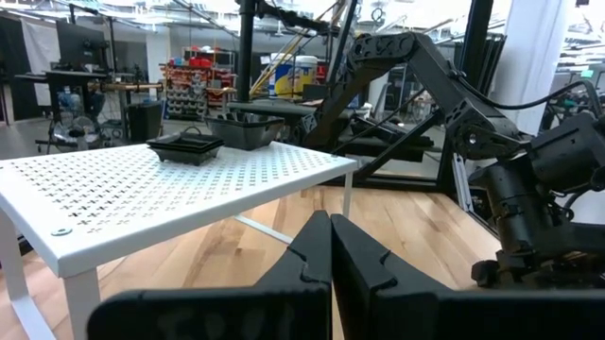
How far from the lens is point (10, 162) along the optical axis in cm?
30.5

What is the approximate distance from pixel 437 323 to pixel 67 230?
22.9cm

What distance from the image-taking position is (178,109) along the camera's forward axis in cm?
393.3

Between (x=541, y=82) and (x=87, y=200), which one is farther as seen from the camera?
(x=541, y=82)

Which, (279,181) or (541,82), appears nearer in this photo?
(279,181)

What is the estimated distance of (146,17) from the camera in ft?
12.629

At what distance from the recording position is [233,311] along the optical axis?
3.6 centimetres

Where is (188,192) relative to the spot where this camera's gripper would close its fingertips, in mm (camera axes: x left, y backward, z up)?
(115, -165, 2)

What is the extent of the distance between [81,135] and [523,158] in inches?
150.09

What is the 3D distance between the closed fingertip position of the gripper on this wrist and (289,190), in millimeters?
219

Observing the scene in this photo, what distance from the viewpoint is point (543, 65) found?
2999mm

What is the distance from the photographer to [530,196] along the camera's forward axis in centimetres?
32.3

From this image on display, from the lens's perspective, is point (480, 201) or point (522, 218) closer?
point (522, 218)

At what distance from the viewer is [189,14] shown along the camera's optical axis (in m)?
3.916

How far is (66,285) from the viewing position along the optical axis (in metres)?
0.174

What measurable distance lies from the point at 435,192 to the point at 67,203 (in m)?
0.819

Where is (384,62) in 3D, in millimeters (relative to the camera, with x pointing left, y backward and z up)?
(-133, -513, 186)

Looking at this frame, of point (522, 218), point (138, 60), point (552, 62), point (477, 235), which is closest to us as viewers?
point (522, 218)

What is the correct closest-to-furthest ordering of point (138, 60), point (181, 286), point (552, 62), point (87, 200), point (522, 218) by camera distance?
point (87, 200)
point (522, 218)
point (181, 286)
point (552, 62)
point (138, 60)

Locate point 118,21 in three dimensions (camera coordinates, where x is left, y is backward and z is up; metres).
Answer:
(2.336, -3.799, 1.909)

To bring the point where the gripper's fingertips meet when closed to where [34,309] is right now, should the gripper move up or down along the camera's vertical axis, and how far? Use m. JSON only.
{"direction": "down", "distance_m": 0.133}

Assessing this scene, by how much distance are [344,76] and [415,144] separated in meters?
0.445

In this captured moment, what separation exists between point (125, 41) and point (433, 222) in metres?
4.490

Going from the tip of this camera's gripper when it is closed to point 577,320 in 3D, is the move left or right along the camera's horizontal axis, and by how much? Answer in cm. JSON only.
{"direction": "right", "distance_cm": 2.4}

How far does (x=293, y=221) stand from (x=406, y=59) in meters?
0.348

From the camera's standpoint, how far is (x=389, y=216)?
674 millimetres

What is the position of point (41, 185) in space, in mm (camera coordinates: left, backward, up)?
(227, -260, -11)
